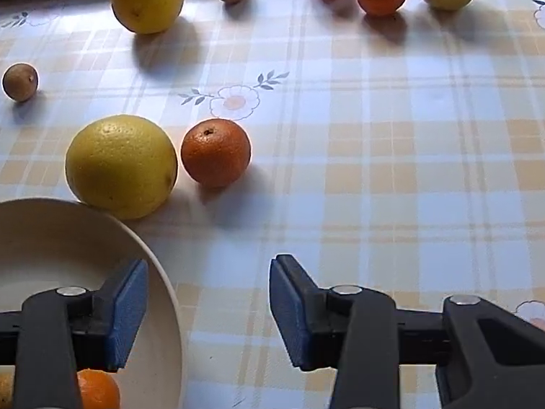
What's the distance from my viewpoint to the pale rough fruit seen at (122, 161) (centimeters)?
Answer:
Its depth is about 26.4 centimeters.
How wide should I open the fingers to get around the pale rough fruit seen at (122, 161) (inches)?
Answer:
About 2.2 inches.
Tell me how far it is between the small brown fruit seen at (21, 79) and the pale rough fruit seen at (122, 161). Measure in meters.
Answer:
It's about 0.155 meters.
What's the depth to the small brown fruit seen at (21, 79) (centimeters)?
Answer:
It's about 37.6 centimeters away.
